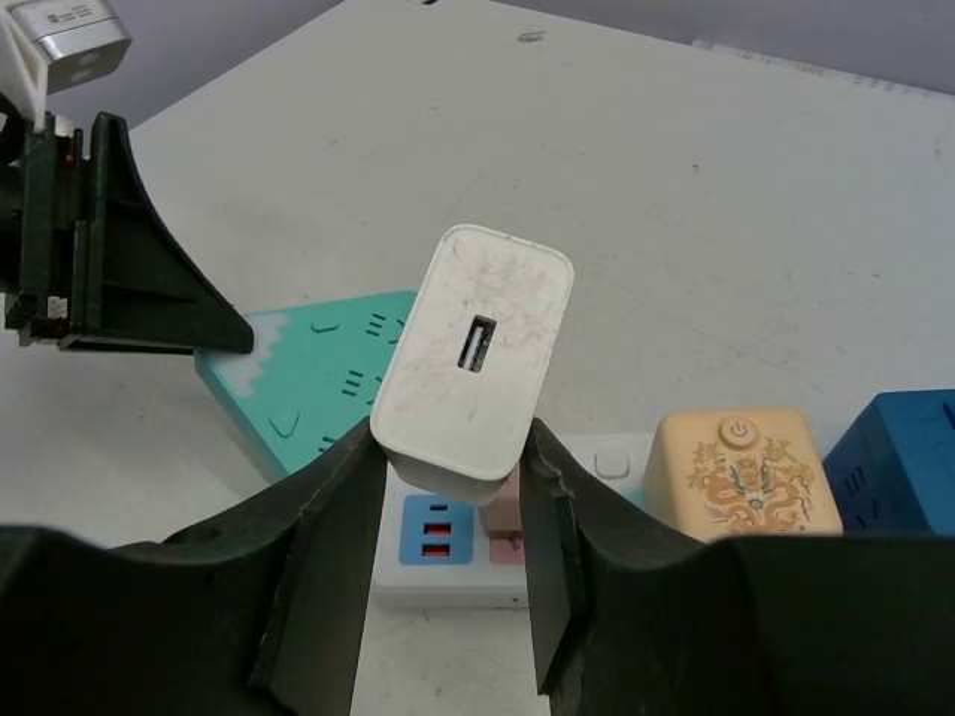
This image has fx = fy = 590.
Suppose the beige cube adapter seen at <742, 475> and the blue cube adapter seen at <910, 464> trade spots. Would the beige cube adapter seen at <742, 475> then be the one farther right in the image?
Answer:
Yes
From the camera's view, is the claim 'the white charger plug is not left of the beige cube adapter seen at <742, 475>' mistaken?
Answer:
Yes
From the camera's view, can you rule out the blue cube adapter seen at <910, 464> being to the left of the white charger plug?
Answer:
Yes
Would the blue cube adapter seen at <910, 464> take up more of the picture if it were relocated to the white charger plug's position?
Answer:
Yes
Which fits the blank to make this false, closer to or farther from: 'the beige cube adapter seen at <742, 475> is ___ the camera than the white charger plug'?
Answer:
Closer to
